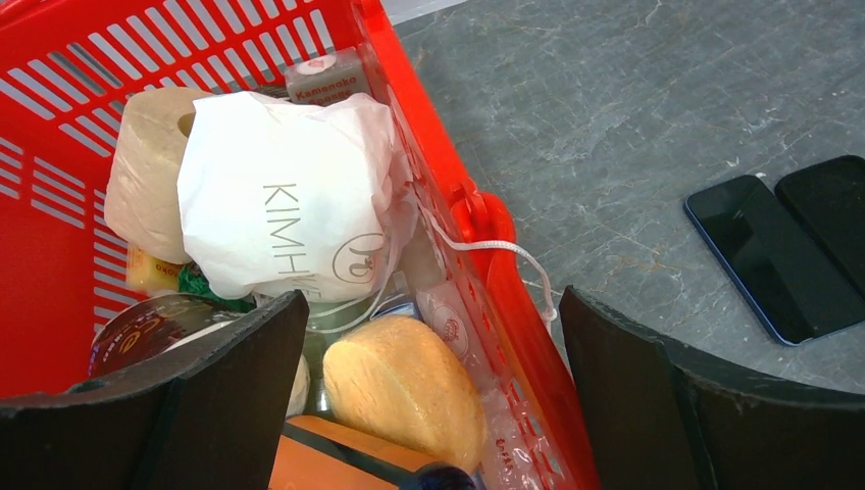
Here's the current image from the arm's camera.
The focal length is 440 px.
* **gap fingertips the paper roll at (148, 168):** 10.9 in
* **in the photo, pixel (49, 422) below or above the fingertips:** below
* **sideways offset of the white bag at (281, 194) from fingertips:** left 3.1 in
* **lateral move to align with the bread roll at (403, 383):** left 0.6 in
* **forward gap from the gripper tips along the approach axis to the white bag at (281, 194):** 3.3 in
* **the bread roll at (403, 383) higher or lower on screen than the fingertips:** lower
